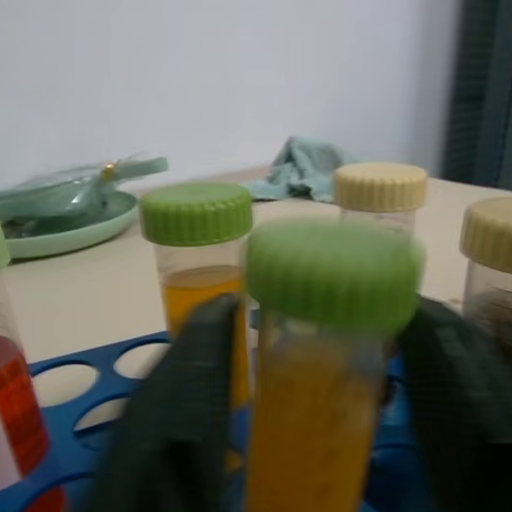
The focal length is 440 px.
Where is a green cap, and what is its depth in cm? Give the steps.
Location: (188, 213)
Edges: (141, 214), (251, 214)
Size in pixels = 251 − 141 = 110 px
Real size ≈ 3.2 cm
Depth = focal length × real size / size in pixels = 440 × 3.2 / 110 = 12.8 cm
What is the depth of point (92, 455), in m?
0.13
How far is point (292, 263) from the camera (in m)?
0.07
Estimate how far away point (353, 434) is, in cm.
8.8
